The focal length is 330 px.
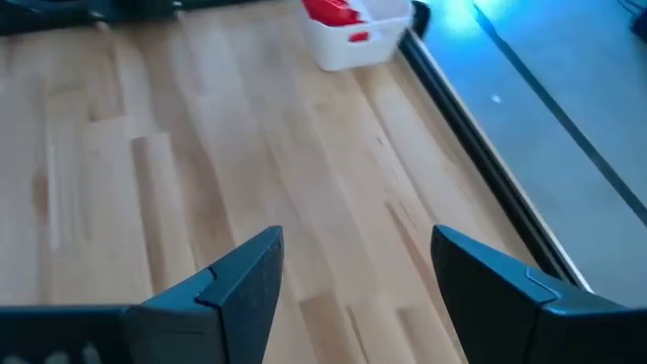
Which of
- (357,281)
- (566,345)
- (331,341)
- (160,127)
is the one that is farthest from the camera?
(160,127)

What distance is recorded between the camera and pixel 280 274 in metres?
0.10

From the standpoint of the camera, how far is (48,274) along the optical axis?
0.32 m

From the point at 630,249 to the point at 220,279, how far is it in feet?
6.26

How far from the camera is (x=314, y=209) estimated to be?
0.39m

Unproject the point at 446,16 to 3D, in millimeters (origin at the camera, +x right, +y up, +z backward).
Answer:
(730, 1044, -2037)

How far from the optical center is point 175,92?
44.4cm

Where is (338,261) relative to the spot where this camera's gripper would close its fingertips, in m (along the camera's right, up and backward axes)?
(-0.001, -0.067, -0.254)

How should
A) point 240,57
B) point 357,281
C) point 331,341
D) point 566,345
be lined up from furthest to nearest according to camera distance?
point 240,57 → point 357,281 → point 331,341 → point 566,345

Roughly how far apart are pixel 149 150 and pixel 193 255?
14.9cm

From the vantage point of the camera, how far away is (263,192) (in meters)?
0.39

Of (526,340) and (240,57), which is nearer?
(526,340)

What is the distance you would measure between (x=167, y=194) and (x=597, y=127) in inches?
83.75

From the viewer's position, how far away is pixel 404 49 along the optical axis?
524 millimetres

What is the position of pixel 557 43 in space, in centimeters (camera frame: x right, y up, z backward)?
(141.9, 87.0, -202.1)

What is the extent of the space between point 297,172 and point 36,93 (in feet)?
1.16

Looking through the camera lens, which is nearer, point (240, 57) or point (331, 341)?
point (331, 341)

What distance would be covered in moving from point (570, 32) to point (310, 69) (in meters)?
2.38

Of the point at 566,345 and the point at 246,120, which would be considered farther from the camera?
the point at 246,120

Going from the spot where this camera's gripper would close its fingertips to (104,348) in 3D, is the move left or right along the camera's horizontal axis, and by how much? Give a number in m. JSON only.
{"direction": "left", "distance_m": 0.036}

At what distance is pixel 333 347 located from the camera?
0.32 meters

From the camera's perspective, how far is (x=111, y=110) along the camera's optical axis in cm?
42.0

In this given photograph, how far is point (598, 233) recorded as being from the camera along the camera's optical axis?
1.43 meters

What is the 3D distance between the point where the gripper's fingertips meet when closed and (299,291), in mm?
256

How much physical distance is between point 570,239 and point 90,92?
170.7cm

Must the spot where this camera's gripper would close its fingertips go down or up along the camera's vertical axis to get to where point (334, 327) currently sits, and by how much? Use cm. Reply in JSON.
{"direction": "down", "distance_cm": 12.7}

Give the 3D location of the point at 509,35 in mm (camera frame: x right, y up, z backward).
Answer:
(1109, 914, -2011)
